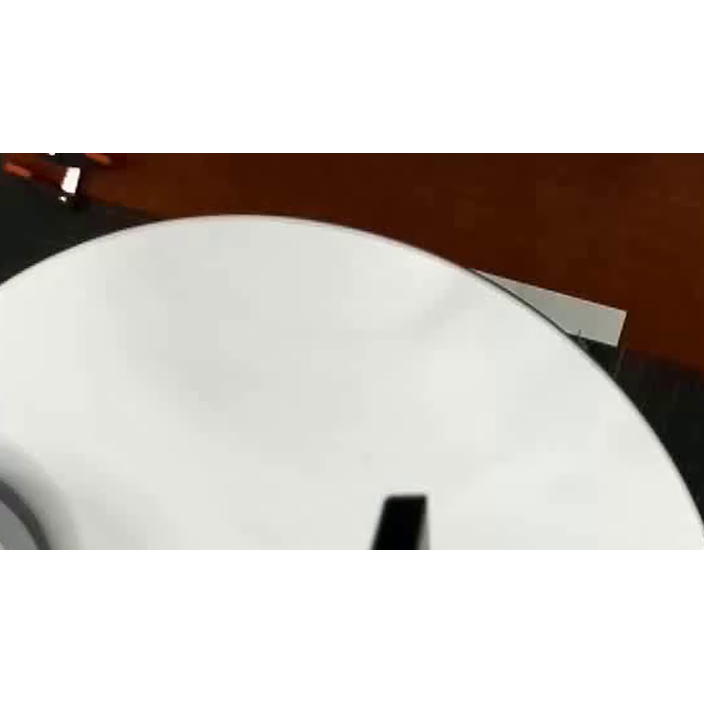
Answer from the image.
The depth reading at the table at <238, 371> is 0.60 m.
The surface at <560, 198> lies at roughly 1.29 m from the camera.
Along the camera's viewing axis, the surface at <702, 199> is 1.25 m out.
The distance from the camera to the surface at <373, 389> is 0.58 m.
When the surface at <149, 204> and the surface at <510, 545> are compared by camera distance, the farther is the surface at <149, 204>.
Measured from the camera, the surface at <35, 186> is 1.41 m away.
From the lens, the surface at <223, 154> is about 1.38 m away.
